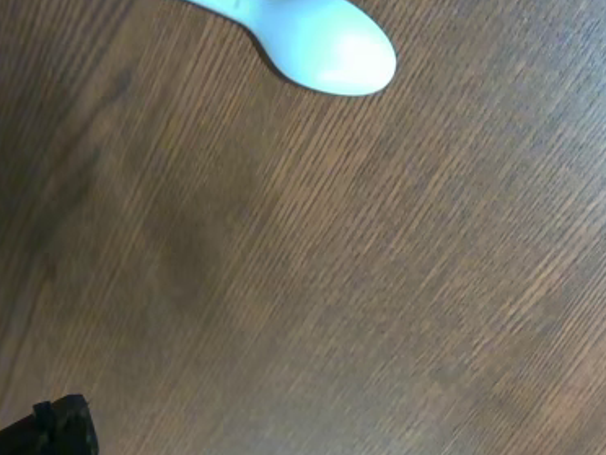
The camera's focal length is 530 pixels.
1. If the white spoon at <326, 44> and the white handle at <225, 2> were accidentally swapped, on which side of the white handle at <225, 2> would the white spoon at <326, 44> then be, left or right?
Left
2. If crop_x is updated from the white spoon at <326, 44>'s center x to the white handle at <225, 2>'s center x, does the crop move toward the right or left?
Left
